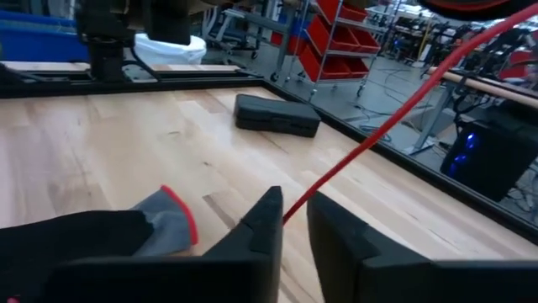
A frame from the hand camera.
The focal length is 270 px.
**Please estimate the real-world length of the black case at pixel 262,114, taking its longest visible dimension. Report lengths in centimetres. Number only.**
15.9

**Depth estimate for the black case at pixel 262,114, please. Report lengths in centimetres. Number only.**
48.9

